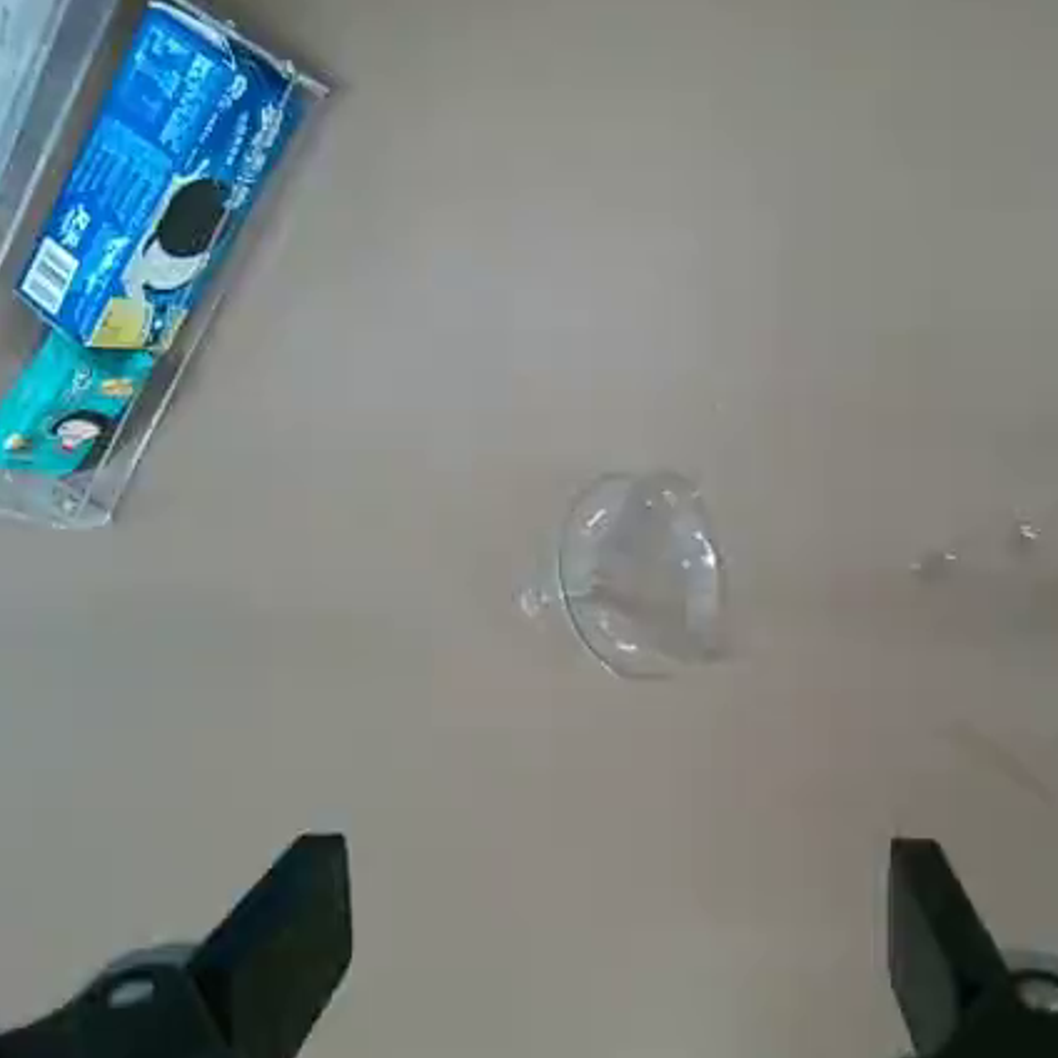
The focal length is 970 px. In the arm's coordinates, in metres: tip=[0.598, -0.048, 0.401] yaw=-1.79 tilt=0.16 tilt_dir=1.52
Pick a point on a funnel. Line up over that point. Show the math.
Funnel: at (647, 575)
Spot straight below the gripper: (784, 524)
Error right in the image ≈ -0.080 m
Error up in the image ≈ -0.031 m
Image right, in the arm's axes = (cos(yaw), sin(yaw)) = (cos(-1.79), sin(-1.79)) = (-0.217, -0.976)
Image up, in the arm's axes = (-sin(yaw), cos(yaw)) = (0.976, -0.217)
Move = error right * image right + error up * image up = -0.080 * (-0.217, -0.976) + (-0.031) * (0.976, -0.217) = (-0.013, 0.085) m
Goal = tip + move = (0.598, -0.048) + (-0.013, 0.085) = (0.585, 0.037) m
Length of the move = sqrt((-0.013)^2 + 0.085^2) = 0.086 m
Lined up before the move (within 0.02 m)? 0.086 >= 0.02, so no
